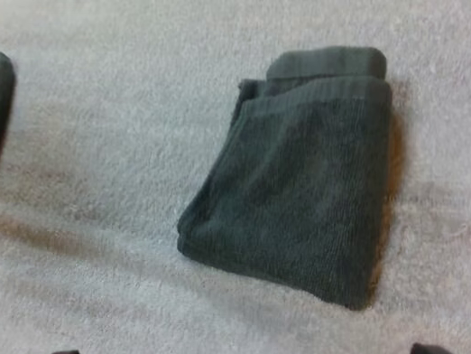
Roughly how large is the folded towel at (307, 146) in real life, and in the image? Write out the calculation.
True span ≈ 15.3 cm
Edges: (267, 279), (339, 46)
Apparent span = sqrt((339 - 267)^2 + (279 - 46)^2) = 244 px
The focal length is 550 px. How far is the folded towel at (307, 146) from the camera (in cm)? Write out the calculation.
Depth = focal length * true span / apparent span = 550 * 15.3 / 244 = 34.5 cm
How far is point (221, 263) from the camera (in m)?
0.35
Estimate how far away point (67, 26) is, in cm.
51.6
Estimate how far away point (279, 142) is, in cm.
33.7
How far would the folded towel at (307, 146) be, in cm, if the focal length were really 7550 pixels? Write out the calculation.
Depth = focal length * true span / apparent span = 7550 * 15.3 / 244 = 473.4 cm
